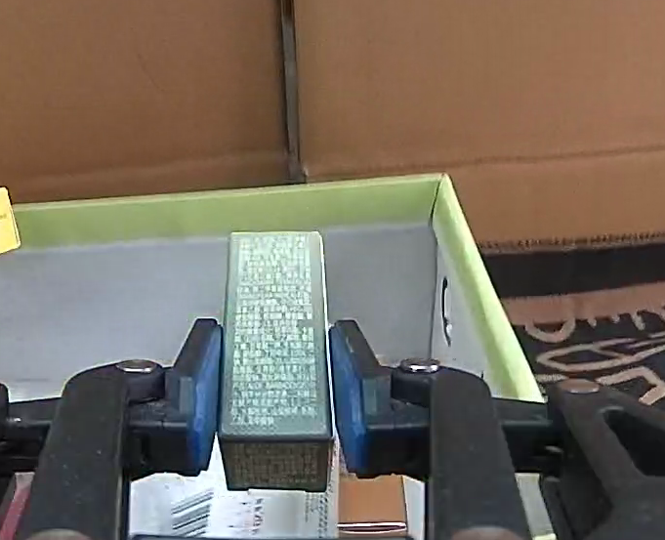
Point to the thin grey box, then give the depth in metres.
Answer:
[276, 348], 0.124 metres

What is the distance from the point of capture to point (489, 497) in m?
0.07

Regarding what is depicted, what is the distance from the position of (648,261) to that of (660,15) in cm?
13.2

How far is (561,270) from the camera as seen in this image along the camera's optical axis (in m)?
0.35

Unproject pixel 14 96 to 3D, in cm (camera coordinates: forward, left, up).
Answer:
(26.8, 12.8, 6.8)

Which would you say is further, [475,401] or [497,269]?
[497,269]

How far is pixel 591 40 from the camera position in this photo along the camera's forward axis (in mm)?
293

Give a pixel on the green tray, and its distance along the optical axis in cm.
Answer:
(460, 241), 23.4 cm

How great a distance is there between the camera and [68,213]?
0.26 metres

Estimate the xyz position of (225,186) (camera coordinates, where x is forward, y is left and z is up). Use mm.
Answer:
(309, 46, 35)

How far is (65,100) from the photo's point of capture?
274mm

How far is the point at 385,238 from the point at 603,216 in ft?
0.44

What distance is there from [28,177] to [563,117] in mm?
235

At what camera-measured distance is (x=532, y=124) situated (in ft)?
1.02

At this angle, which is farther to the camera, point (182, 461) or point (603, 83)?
point (603, 83)

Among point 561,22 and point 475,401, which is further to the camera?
point 561,22

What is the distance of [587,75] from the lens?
0.30 m

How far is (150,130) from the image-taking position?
0.29m

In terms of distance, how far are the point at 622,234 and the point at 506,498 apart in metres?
0.31
